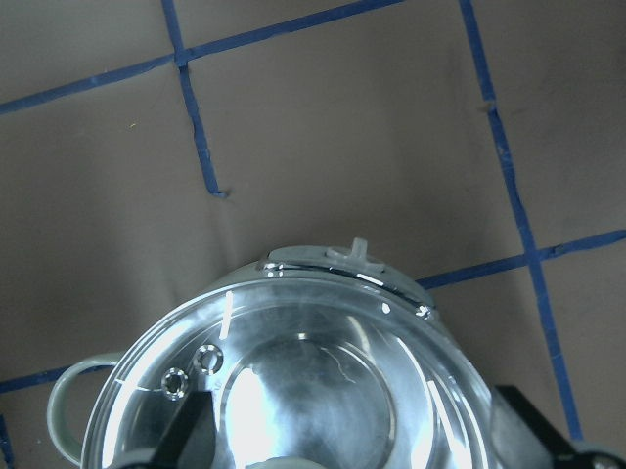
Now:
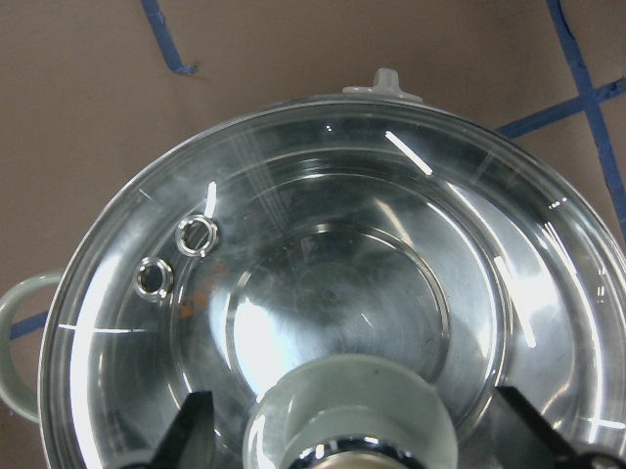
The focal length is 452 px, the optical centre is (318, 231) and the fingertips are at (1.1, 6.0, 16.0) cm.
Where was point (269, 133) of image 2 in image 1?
[265, 290]
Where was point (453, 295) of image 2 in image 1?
[401, 403]
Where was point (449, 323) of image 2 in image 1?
[396, 425]
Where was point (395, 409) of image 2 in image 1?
out of view
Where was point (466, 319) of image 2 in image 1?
[409, 423]
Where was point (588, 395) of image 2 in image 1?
out of view
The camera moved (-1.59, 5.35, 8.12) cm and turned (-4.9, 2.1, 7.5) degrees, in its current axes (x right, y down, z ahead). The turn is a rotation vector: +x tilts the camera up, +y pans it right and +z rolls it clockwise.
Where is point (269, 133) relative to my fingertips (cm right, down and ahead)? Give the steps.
Match in image 1: (265, 290)
Lens distortion: small
Without the rotation = (265, 290) rotated by (4.9, -2.1, -7.5) degrees = (254, 259)
Shift in y = 259 − 133 = 126 px
Pixels from centre = 259 − 231 = 28 px
Depth = (focal length × move down − pixels from centre × move ahead) / shift = (452 × 5.35 − 28 × 8.12) / 126 = (2418.2 − 227.36) / 126 = 2190.84 / 126 = 17.4 cm
Right of the camera = (x − centre x) × depth / focal length = (269 − 318) × 17.4 / 452 = -1.9 cm
Down from the camera = (y − centre y) × depth / focal length = (133 − 231) × 17.4 / 452 = -3.8 cm
From the fingertips = (right, down, depth) − fingertips = (-1.9, -3.8, 17.4) − (1.1, 6.0, 16.0) = (-3.0, -9.8, 1.4) cm
Is that point where the fingertips would close? no
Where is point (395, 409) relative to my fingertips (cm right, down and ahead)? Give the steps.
Match in image 1: out of view, so can't triangulate
Estimated depth ≈ 14.4 cm
Right of the camera = (x − centre x) × depth / focal length = (395 − 318) × 14.4 / 452 = 2.5 cm
Down from the camera = (y − centre y) × depth / focal length = (409 − 231) × 14.4 / 452 = 5.7 cm
From the fingertips = (right, down, depth) − fingertips = (2.5, 5.7, 14.4) − (1.1, 6.0, 16.0) = (1.4, -0.3, -1.6) cm
Is that point where the fingertips would close? yes
